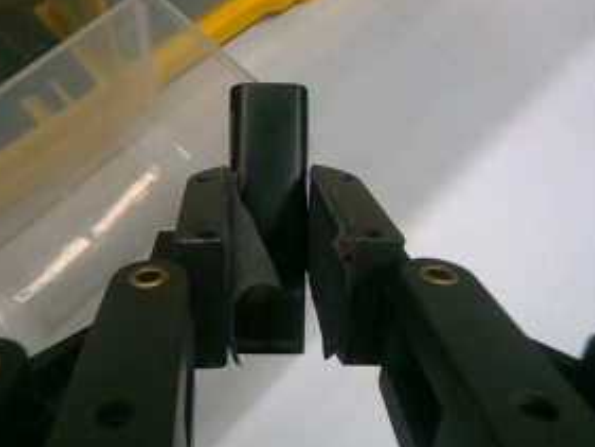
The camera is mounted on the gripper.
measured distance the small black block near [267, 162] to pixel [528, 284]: 20.5 cm
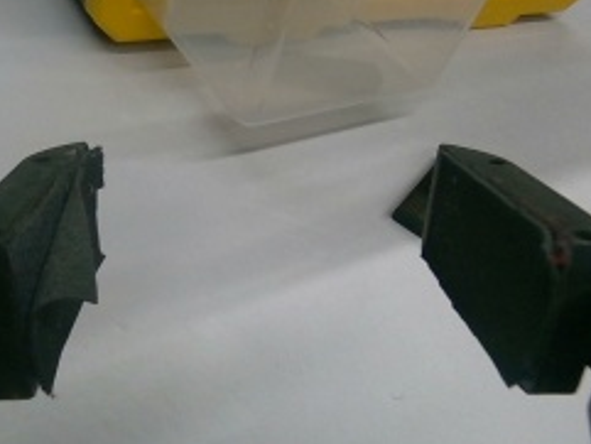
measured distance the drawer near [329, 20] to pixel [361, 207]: 7.6 cm
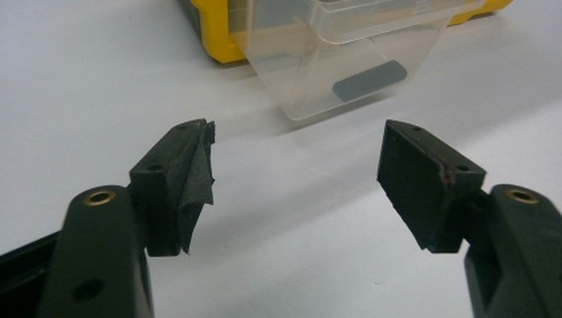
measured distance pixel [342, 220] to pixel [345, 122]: 8.5 cm
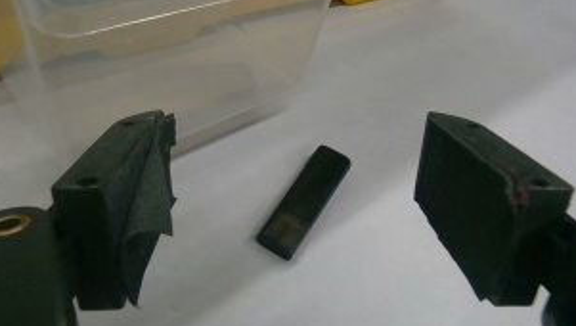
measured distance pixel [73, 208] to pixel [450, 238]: 8.1 cm
